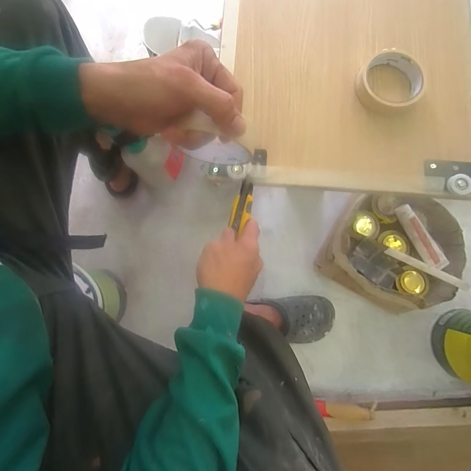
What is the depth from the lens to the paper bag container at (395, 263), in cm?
70.5
